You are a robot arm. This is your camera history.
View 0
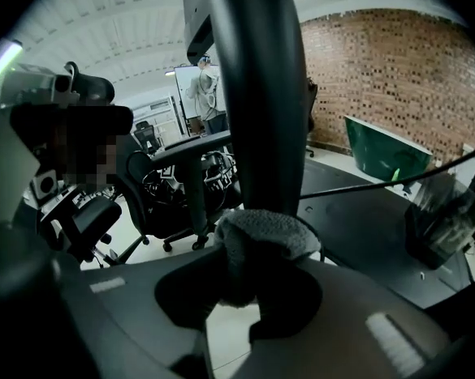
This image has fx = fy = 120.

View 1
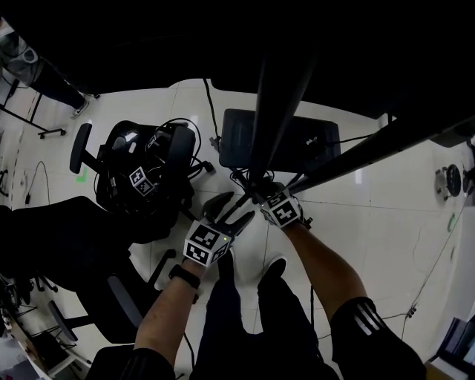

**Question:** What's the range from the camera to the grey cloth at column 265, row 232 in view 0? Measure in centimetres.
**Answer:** 8 cm.

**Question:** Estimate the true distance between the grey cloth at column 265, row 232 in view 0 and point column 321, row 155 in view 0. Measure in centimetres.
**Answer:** 231 cm.

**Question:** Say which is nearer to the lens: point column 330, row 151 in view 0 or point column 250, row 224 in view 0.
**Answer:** Point column 250, row 224 in view 0.

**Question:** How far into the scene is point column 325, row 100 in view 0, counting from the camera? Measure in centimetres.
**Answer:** 152 cm.

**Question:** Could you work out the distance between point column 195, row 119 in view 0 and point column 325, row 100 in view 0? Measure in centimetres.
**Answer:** 233 cm.

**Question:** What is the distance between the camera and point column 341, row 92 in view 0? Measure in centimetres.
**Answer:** 124 cm.

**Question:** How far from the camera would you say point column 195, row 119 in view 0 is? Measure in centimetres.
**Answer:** 194 cm.

